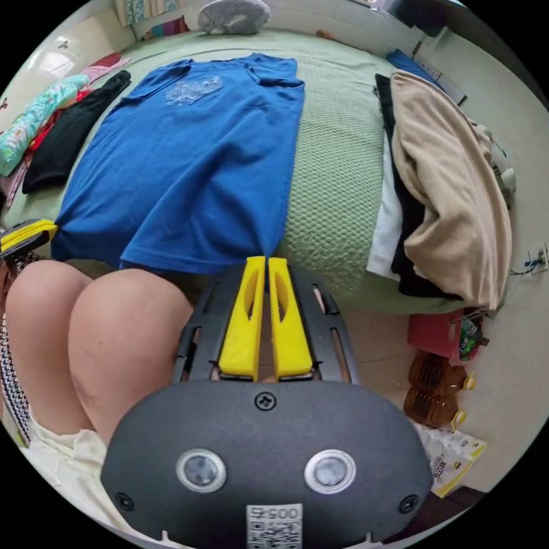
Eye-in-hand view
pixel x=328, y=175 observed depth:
7 inches.
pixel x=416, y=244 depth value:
4 inches.
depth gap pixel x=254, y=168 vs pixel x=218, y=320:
3 inches.
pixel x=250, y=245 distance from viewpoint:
6 inches.
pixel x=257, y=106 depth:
7 inches.
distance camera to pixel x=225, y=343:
3 inches.
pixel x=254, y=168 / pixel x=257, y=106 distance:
5 inches.
